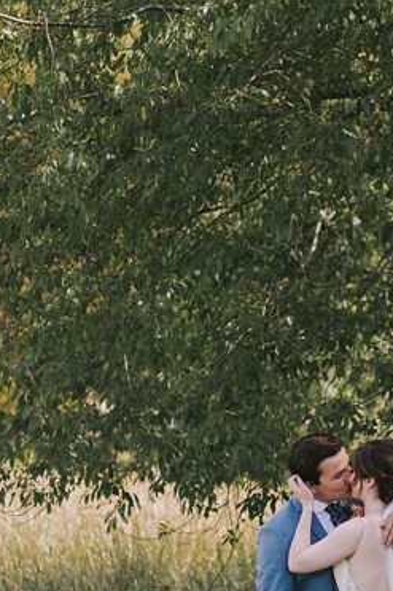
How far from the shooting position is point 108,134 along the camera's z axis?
15.6 m

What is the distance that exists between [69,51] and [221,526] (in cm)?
1094

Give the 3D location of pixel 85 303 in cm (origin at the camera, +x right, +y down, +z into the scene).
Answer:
(-60, 4, 1632)

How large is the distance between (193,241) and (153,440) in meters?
1.20

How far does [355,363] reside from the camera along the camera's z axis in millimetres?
16636

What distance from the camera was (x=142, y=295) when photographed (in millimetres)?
16102

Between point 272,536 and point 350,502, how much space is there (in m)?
0.37

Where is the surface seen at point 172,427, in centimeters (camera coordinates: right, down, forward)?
(-13, 71, 1620)

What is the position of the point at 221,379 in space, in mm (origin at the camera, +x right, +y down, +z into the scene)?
(137, 452, 16232)

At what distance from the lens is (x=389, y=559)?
1119 centimetres

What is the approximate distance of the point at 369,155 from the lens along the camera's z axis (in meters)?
15.2

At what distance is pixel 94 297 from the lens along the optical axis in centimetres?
1652

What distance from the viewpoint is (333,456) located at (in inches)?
448

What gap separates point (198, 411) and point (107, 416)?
24.4 inches

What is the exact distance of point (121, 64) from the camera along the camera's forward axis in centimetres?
1597

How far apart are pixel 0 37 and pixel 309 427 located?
2.63 metres

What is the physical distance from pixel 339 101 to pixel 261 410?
175cm

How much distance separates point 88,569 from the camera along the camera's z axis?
71.9ft
